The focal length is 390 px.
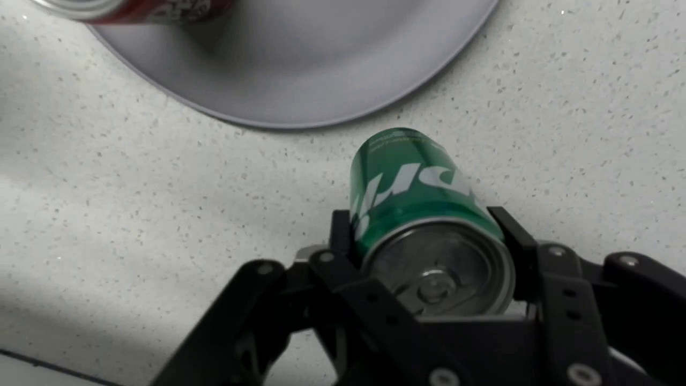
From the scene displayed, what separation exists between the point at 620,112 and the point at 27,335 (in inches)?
18.56

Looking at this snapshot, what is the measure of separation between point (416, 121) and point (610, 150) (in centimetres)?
13.0

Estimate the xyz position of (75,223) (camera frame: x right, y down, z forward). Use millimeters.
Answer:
(-195, 22, 284)

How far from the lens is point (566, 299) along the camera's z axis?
95 mm

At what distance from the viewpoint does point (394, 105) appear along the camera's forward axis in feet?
0.823

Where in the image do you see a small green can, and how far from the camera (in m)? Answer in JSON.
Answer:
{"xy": [412, 183], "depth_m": 0.149}

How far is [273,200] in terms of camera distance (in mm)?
276

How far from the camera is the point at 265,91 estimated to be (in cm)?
24.5

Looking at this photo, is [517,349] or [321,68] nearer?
[517,349]

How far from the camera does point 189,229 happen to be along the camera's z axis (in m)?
0.285

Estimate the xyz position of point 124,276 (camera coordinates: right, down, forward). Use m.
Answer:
(-0.169, 0.063, 0.300)

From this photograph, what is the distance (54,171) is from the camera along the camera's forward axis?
0.884ft

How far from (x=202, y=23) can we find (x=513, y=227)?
0.668ft

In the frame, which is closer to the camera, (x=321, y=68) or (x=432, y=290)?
(x=432, y=290)

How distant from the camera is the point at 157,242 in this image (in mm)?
289

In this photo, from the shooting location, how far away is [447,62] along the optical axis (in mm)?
227
